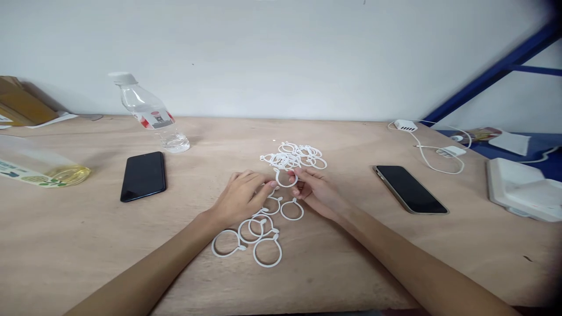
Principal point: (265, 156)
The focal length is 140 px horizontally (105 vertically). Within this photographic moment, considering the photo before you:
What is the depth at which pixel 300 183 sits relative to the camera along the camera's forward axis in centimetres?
26.6

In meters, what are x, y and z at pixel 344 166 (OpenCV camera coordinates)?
(0.211, 0.034, 0.364)

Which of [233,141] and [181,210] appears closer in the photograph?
[181,210]

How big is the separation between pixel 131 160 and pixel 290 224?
0.523m

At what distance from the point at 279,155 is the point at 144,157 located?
42.1cm

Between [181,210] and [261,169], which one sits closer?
[181,210]

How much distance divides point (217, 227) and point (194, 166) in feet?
0.688

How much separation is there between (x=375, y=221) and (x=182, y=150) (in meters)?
0.465

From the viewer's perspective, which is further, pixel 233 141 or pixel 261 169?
pixel 233 141

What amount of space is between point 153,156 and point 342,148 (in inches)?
23.04

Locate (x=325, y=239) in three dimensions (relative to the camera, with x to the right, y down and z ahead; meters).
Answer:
(0.099, 0.182, 0.227)

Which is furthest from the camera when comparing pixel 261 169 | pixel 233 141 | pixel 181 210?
pixel 233 141

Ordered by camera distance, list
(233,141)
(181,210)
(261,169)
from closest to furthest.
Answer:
(181,210) < (261,169) < (233,141)

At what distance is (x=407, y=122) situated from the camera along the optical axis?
539 mm

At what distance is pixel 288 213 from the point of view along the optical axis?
10.10 inches

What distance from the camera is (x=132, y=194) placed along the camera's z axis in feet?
1.376

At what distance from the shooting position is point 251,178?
240 mm

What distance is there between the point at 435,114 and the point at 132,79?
0.988 m

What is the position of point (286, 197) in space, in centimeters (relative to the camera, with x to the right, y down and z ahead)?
(4.4, 11.1, 28.2)

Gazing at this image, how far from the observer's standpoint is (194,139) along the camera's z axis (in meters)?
0.427

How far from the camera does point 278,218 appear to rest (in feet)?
0.820

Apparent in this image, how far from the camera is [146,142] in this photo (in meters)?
0.426

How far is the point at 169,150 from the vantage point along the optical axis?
380 mm
